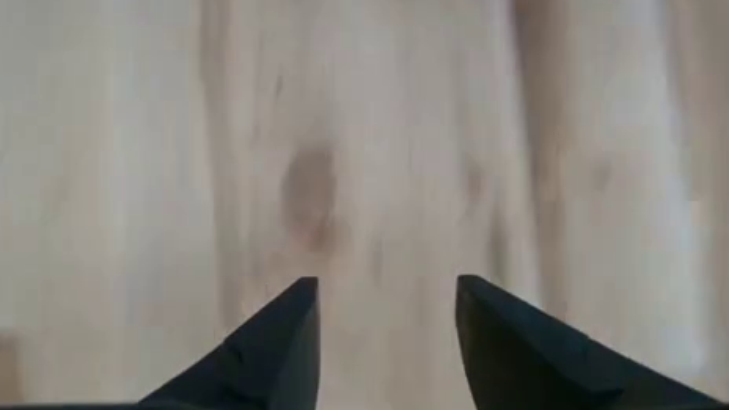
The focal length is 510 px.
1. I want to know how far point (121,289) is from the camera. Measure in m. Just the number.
0.160
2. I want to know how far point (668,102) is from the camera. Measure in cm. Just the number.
15.1
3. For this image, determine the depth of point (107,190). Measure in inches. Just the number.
6.5
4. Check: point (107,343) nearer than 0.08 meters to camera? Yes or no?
No
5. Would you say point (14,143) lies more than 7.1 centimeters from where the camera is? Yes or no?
Yes
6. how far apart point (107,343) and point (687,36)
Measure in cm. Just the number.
20.1
